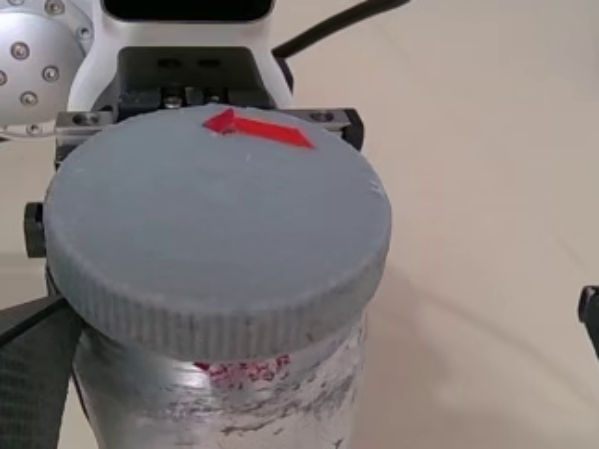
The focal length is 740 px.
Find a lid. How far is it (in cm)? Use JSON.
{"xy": [214, 230], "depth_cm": 9.0}
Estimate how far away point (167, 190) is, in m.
0.097
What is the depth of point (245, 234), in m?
0.090
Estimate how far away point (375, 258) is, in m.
0.089
